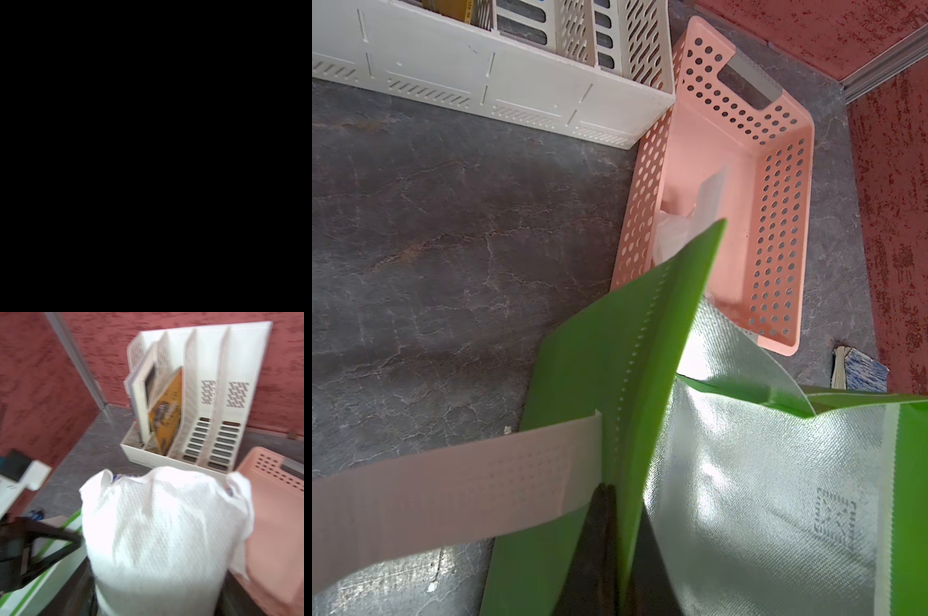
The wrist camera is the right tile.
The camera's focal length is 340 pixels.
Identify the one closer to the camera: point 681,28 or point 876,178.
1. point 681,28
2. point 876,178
1. point 681,28
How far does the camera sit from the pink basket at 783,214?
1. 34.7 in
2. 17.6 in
2. 17.6 in
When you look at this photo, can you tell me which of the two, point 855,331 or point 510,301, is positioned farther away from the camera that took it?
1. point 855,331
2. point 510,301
1. point 855,331
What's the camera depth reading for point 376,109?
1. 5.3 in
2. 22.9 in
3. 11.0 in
3. 11.0 in
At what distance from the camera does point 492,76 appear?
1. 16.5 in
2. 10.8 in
2. 10.8 in
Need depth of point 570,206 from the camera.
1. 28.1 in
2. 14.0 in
2. 14.0 in
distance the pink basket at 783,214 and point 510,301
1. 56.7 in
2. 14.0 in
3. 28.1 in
2. 14.0 in
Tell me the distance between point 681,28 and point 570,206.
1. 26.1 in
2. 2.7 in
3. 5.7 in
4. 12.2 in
4. 12.2 in
